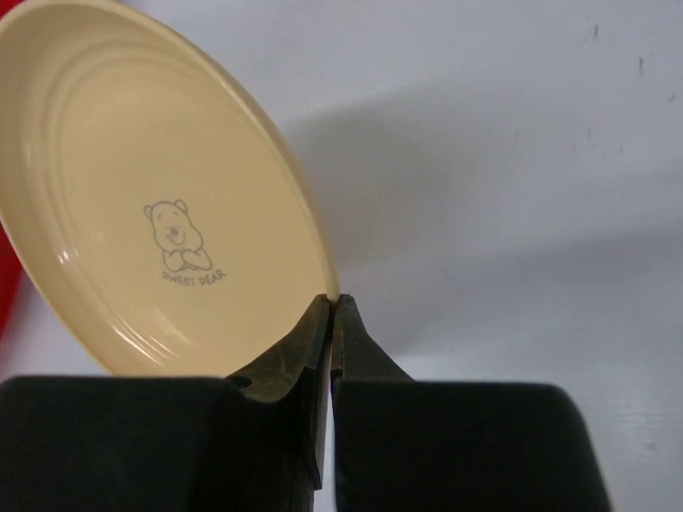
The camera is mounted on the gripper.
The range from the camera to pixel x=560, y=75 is 288mm.
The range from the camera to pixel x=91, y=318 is 227mm.
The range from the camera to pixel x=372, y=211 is 327mm.
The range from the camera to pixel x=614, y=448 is 283mm.
